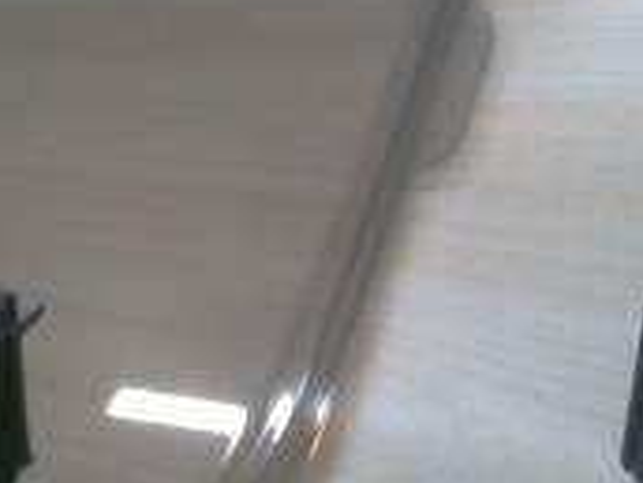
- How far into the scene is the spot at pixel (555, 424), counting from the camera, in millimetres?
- 138 millimetres
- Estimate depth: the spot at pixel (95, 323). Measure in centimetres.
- 18.6 centimetres
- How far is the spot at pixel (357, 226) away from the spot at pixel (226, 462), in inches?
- 2.2 inches
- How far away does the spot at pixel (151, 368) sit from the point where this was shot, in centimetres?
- 17.4 centimetres
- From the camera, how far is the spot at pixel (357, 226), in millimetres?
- 174 millimetres
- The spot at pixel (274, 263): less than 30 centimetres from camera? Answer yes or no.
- Yes
